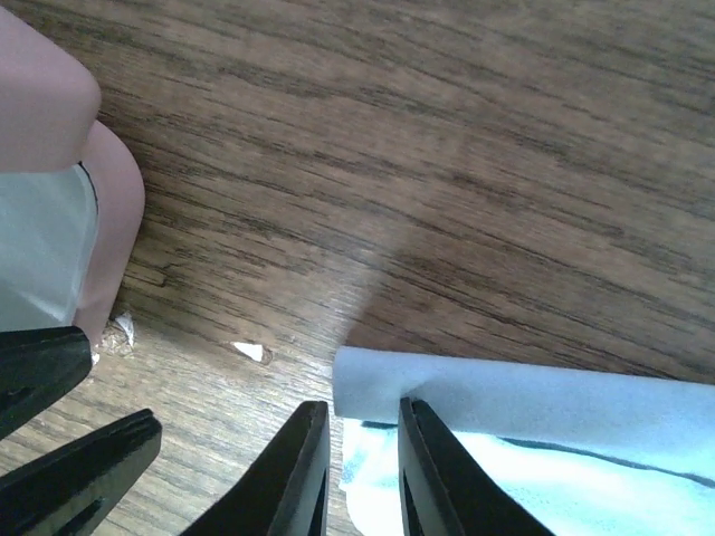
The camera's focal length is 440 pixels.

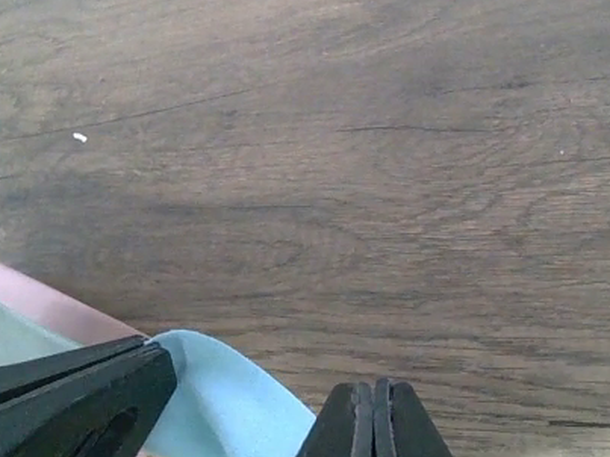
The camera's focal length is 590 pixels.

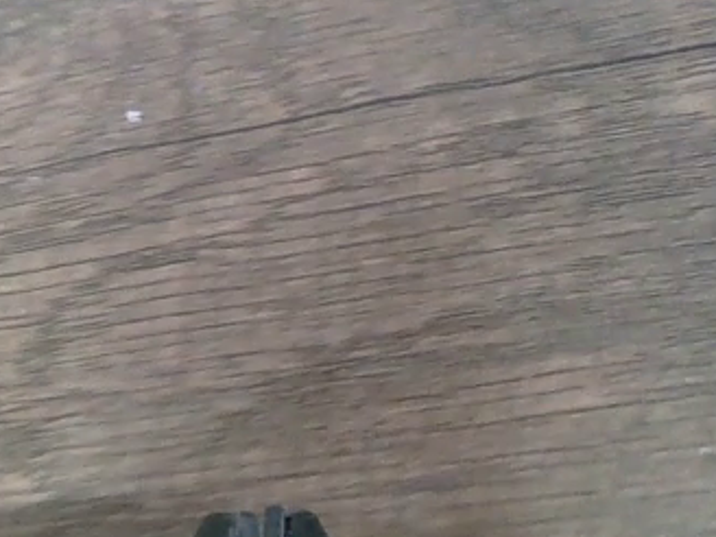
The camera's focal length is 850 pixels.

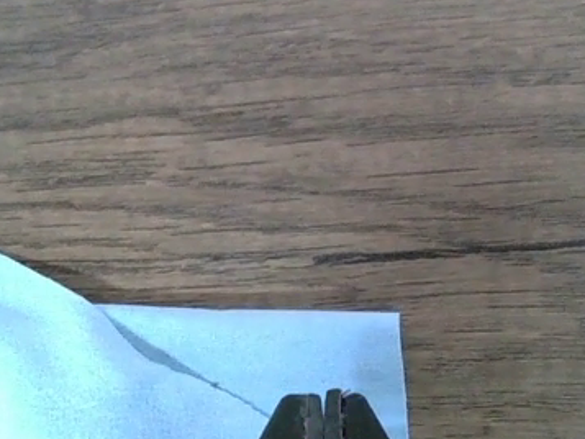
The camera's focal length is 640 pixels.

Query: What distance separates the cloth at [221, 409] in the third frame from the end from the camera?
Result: 15.4cm.
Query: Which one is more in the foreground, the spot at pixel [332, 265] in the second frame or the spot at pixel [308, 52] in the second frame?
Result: The spot at pixel [332, 265] in the second frame.
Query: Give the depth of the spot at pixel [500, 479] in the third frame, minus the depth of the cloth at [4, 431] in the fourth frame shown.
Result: -2.6cm.
